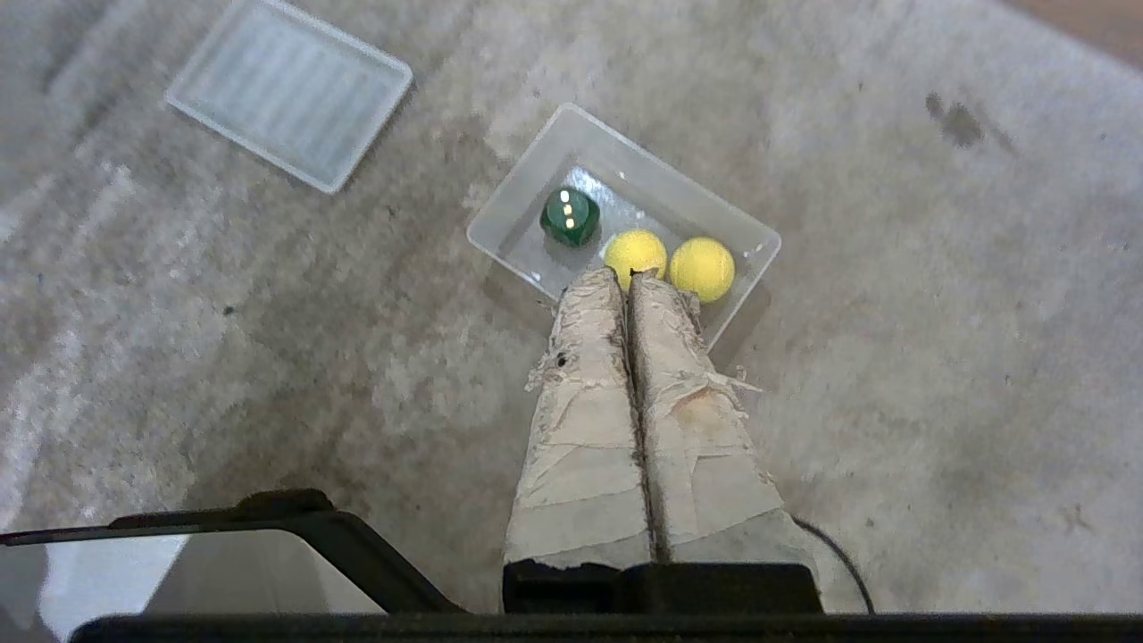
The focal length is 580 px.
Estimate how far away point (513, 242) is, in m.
0.658
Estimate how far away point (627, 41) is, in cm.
68.8
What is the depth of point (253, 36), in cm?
73.5
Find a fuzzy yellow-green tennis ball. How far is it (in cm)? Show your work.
Pixel: (700, 260)
Opposite edges: (674, 251), (730, 283)
Size in the image = sqrt((730 - 674)^2 + (283 - 251)^2) = 64 px
True size: about 6.4 cm
Depth = focal length * true size / size in the image = 580 * 6.4 / 64 = 58.0 cm
